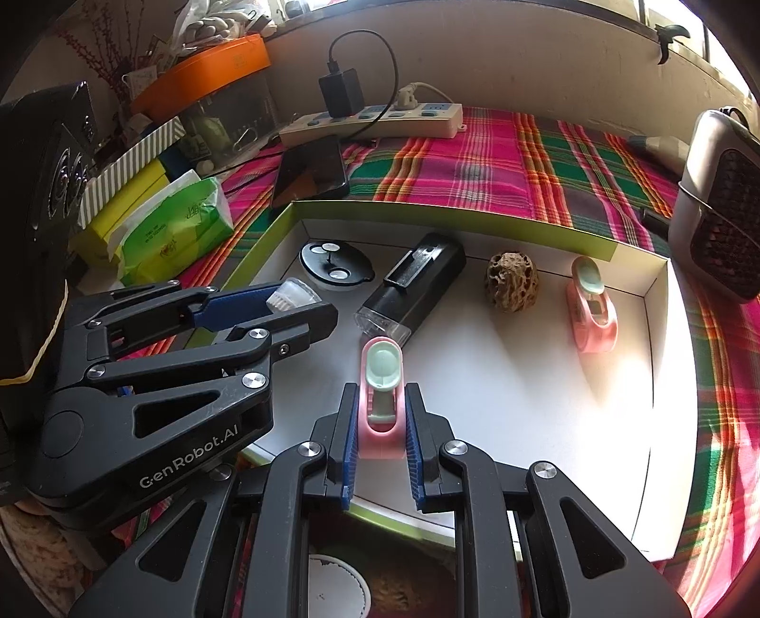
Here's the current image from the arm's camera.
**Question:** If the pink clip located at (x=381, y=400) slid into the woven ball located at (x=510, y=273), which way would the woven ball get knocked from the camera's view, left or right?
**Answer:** right

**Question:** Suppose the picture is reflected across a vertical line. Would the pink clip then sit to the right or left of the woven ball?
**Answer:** right

